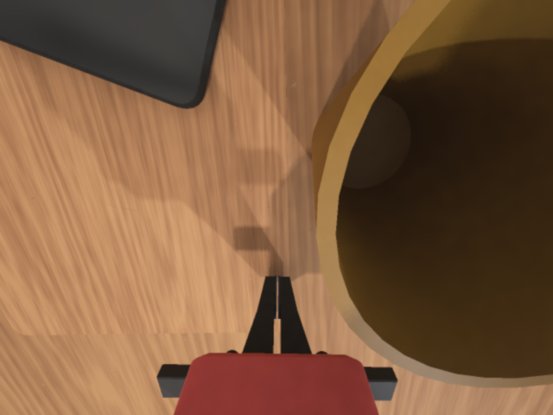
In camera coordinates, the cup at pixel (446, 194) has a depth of 10 cm.
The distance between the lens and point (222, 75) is 12 cm.
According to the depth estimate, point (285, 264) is 16 cm from the camera.
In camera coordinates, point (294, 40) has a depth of 11 cm.
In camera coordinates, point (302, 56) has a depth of 11 cm.
